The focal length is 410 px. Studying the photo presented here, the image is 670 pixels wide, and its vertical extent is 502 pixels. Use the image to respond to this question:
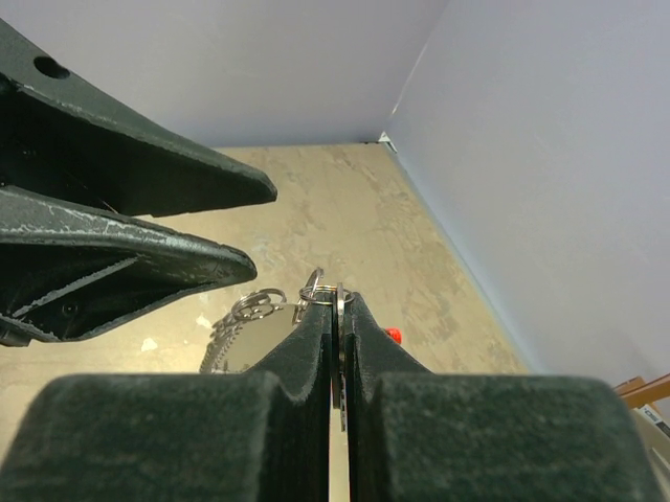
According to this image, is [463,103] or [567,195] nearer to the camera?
[567,195]

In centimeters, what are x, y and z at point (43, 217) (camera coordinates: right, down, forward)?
(-8.2, -1.1, 11.1)

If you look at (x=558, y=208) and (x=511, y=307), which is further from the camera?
(x=511, y=307)

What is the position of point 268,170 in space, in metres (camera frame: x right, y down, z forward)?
(-0.132, -0.154, 0.738)

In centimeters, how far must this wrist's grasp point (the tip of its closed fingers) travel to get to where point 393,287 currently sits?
53.0

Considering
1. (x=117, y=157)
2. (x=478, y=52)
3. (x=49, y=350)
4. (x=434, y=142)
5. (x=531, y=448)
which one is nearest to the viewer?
(x=531, y=448)

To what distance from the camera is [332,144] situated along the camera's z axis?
2.766 ft

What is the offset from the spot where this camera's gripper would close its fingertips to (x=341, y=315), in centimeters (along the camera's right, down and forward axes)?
(0.1, 0.1, -3.3)

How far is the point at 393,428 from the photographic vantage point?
3.2cm

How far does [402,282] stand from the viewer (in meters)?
0.68

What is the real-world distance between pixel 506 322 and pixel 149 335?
1.836 feet

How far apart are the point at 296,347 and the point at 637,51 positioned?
2.023 feet

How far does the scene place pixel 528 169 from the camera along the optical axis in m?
0.65

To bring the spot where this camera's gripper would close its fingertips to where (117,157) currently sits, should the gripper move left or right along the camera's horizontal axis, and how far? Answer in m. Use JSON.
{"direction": "left", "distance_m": 0.078}

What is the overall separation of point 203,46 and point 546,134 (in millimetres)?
537

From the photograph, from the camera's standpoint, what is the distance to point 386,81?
0.82 metres

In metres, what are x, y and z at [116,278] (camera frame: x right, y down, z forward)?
(-0.078, 0.008, 0.141)

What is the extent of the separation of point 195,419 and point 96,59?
27.65 inches

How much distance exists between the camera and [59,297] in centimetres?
14.4

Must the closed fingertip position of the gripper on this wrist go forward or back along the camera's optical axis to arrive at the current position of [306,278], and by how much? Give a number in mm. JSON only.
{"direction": "forward", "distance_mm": 478}

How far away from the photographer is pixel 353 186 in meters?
0.79

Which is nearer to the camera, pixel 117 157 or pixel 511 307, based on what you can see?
pixel 117 157

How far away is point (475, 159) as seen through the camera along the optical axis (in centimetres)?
73.1

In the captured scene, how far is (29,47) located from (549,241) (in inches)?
25.95

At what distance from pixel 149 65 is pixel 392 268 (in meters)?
0.49

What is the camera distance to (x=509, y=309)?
2.337ft

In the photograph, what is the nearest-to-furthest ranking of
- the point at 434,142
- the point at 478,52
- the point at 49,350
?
the point at 49,350 < the point at 478,52 < the point at 434,142
